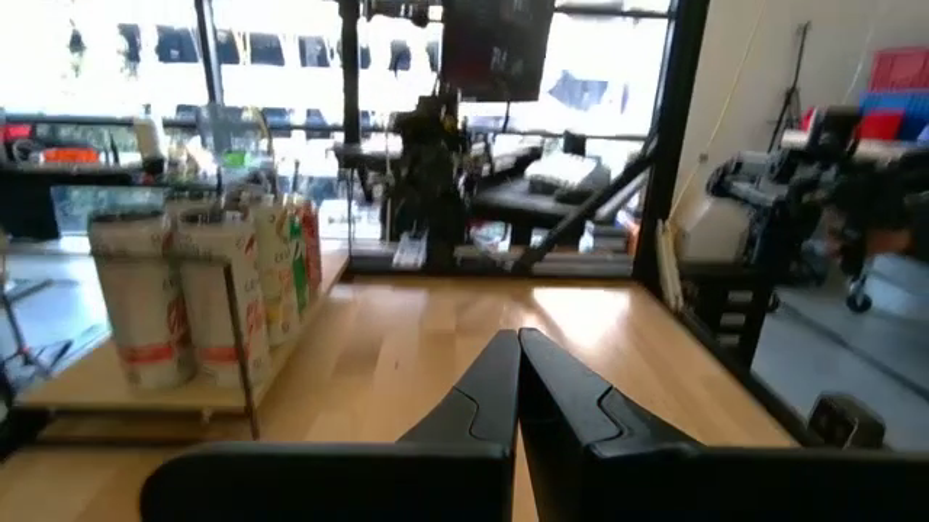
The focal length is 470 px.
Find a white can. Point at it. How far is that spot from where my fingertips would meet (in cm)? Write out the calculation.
Where the fingertips would meet: at (512, 348), depth ≈ 11.0 cm
White can: at (131, 234), depth ≈ 35.9 cm
Ahead = object depth - fingertip depth = 35.9 - 11.0 = 24.9 cm
Right of the fingertips ≈ -27.0 cm
Down from the fingertips ≈ -4.4 cm
Total distance = √(ahead² + right² + down²) = √(24.9² + (-27.0)² + (-4.4)²) = 37.0 cm
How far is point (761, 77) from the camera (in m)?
3.265
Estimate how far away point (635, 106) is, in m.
3.605
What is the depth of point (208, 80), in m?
3.387
